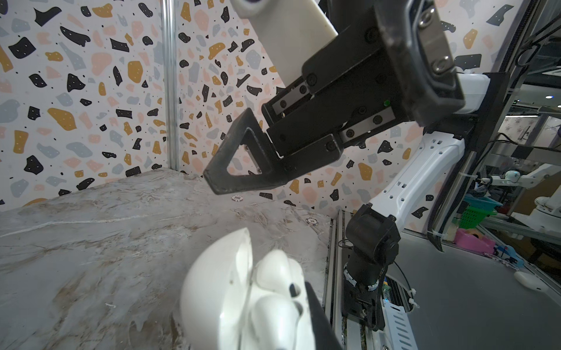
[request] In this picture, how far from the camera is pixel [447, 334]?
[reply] I'd estimate 13.5 inches.
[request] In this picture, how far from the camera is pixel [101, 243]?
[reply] I'd estimate 15.7 inches.
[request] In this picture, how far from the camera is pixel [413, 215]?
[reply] I'd estimate 25.8 inches.
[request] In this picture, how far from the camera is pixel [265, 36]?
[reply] I'd estimate 5.6 inches.
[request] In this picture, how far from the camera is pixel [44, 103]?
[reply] I'd estimate 18.7 inches.
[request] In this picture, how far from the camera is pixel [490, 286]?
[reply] I'd estimate 18.8 inches.
